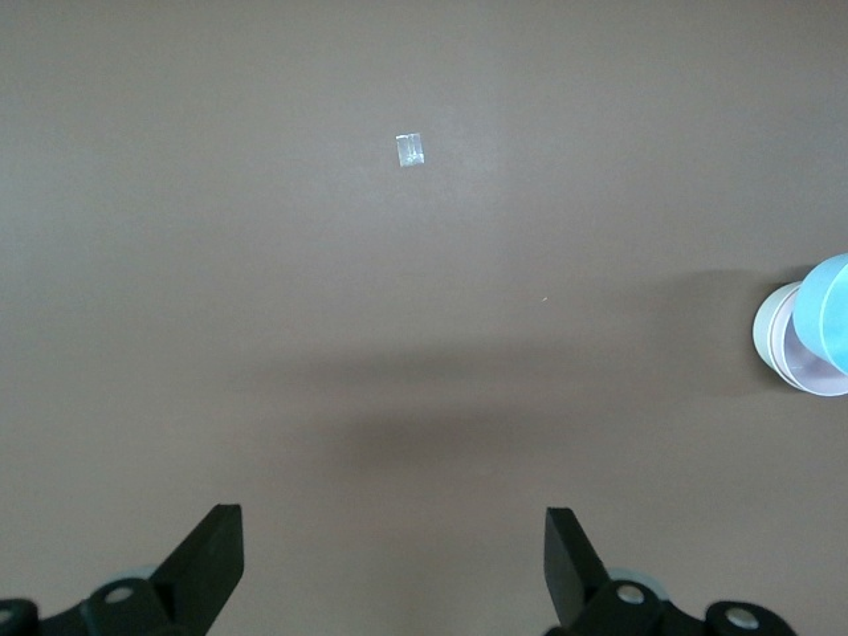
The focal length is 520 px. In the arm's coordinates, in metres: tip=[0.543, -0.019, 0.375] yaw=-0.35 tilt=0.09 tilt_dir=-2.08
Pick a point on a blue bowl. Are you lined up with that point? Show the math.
Blue bowl: pixel (819, 317)
Going straight down, the gripper lands at: (423, 319)
Error right in the picture ~ 0.333 m
Error up in the picture ~ 0.014 m
Picture right, in the arm's axes = (cos(yaw), sin(yaw)) = (cos(-0.35), sin(-0.35)) = (0.939, -0.343)
Picture up, in the arm's axes = (-sin(yaw), cos(yaw)) = (0.343, 0.939)
Move = error right * picture right + error up * picture up = 0.333 * (0.939, -0.343) + 0.014 * (0.343, 0.939) = (0.317, -0.101) m
Goal = tip + move = (0.543, -0.019) + (0.317, -0.101) = (0.860, -0.120) m
Length of the move = sqrt(0.317**2 + (-0.101)**2) = 0.333 m
Lined up (within 0.02 m)? 0.333 >= 0.02, so no
